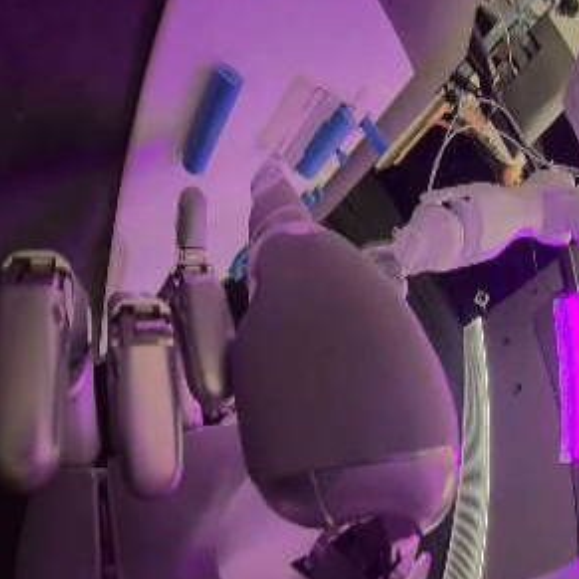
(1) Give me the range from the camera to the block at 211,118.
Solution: Depth: 109 mm.
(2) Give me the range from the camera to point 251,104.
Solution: Depth: 147 mm.
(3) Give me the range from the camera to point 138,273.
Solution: Depth: 198 mm.
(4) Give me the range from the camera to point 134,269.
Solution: Depth: 189 mm.
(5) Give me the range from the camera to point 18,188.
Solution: Depth: 69 mm.
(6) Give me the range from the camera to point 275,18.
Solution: Depth: 105 mm.
